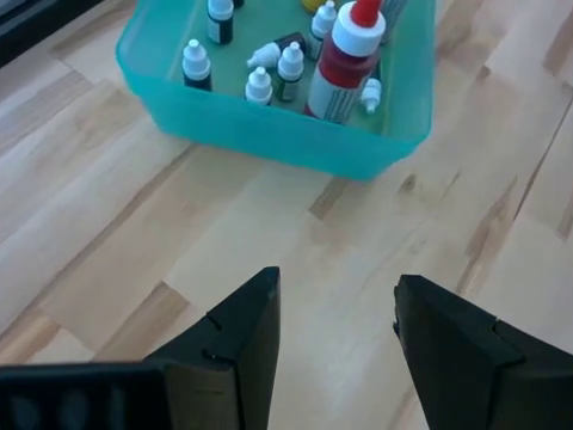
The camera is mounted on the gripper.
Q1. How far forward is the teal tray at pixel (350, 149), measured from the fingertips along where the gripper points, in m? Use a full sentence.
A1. In the pointing direction, the distance still to close between the jaws and the teal tray at pixel (350, 149) is 0.144 metres.

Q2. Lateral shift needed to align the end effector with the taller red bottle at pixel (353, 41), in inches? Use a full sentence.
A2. Measured left/right from the fingertips, the taller red bottle at pixel (353, 41) sits 0.6 inches to the right.

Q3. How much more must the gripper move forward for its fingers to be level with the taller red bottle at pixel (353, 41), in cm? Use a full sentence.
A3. Along where the gripper points, the separation between its tips and the taller red bottle at pixel (353, 41) is 13.4 centimetres.

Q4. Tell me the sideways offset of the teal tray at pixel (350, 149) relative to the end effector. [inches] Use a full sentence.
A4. The left/right gap between the gripper fingers and the teal tray at pixel (350, 149) measures 0.6 inches to the right.

